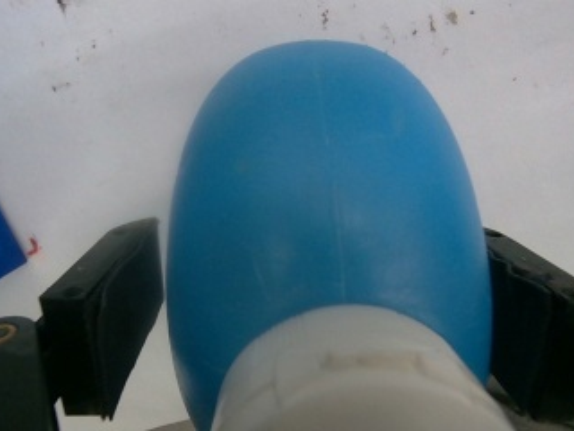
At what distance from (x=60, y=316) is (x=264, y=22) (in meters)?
0.18

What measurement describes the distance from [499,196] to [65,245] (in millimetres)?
253

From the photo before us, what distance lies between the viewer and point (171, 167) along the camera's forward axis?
0.21 m

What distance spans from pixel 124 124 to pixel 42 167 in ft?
0.18

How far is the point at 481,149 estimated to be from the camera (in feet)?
0.72

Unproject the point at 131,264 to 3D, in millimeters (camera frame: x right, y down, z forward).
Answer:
(-34, 11, 83)

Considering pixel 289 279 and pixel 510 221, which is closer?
pixel 289 279

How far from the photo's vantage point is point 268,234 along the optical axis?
67mm

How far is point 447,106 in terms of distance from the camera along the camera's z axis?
21.2cm

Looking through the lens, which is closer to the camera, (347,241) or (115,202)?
(347,241)

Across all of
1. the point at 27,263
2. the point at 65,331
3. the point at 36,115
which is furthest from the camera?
the point at 27,263

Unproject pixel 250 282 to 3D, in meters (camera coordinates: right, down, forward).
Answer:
(-0.006, 0.011, 0.066)

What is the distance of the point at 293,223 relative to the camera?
6.7 centimetres

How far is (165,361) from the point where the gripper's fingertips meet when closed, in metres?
0.18

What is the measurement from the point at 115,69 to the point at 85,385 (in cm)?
17.6

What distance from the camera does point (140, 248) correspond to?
3.50 inches

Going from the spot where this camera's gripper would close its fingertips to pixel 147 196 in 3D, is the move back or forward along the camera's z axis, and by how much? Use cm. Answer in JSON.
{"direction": "forward", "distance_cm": 10.3}

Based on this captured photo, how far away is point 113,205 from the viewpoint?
0.712ft

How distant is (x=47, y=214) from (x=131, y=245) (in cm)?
16.6

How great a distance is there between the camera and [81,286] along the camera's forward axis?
0.07 meters

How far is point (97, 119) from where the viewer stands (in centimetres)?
20.4

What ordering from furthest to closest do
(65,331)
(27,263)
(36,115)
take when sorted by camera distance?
(27,263) → (36,115) → (65,331)

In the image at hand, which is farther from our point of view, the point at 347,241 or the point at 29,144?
the point at 29,144

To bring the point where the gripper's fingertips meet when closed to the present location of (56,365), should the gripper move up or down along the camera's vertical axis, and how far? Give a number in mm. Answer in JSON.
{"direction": "down", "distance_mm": 19}

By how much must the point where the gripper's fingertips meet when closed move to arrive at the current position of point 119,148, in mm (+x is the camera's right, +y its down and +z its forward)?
(-94, -45, 95)

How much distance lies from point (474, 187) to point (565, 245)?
68mm

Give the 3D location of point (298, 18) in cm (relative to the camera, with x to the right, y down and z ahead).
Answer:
(0.6, -9.9, 19.6)
